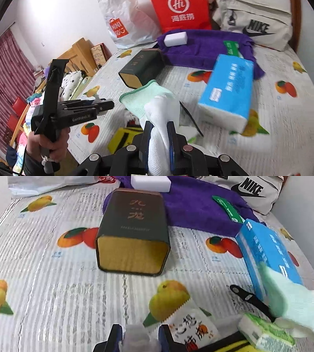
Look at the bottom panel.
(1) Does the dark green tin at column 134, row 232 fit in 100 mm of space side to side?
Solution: yep
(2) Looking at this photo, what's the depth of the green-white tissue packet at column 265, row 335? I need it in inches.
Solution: 5 in
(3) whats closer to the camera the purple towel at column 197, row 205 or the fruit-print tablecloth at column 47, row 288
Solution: the fruit-print tablecloth
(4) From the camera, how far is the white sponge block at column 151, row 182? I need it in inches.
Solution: 12 in
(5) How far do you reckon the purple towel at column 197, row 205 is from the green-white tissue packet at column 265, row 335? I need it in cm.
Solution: 32 cm
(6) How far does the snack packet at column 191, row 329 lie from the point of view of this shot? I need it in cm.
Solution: 17 cm
